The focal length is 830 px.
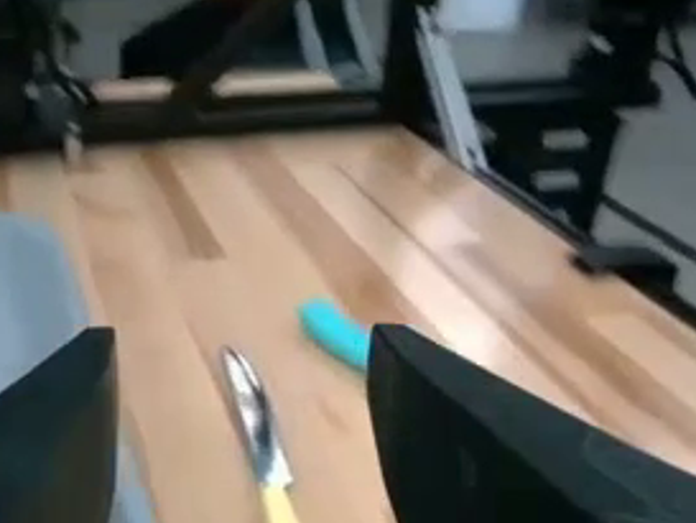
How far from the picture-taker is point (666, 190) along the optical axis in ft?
9.799

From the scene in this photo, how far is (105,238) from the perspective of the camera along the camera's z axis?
536 mm

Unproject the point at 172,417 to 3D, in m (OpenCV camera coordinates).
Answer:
(-0.083, 0.073, 0.383)

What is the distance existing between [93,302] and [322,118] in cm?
35.6

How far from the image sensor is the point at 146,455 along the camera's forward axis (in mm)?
358

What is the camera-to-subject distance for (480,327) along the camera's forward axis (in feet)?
1.600

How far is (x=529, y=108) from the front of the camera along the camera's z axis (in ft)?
2.736

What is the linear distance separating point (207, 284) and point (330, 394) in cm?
12.0

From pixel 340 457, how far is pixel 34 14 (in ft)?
1.419

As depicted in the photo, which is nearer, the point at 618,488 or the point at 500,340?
the point at 618,488

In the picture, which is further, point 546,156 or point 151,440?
point 546,156

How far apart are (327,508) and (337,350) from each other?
0.349 ft

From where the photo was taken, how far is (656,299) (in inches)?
21.33

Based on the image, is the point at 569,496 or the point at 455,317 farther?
the point at 455,317

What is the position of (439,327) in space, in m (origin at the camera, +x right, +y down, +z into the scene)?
(0.048, 0.036, 0.483)

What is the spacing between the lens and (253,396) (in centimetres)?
39.8

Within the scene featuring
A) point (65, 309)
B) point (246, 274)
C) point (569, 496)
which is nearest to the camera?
point (569, 496)

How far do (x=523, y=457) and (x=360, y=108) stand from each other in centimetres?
71.9

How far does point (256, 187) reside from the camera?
2.086 feet

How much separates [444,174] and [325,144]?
0.109 meters

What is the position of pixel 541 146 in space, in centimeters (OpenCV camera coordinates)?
(18.3, -11.3, 85.6)

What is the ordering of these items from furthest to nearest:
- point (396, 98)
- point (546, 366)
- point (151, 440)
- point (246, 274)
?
point (396, 98), point (246, 274), point (546, 366), point (151, 440)

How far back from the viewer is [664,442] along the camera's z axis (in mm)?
418
